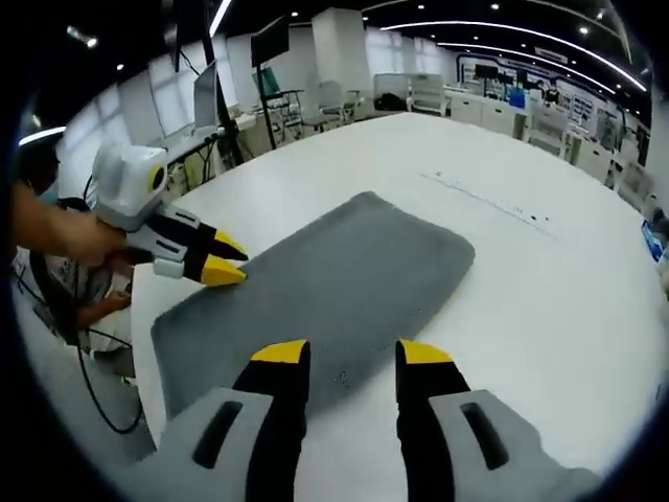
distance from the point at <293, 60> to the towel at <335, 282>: 4954 millimeters
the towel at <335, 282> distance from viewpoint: 217 millimeters
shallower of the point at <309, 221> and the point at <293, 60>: The point at <309, 221>
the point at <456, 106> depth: 1957 millimeters
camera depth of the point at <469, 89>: 3791 millimeters
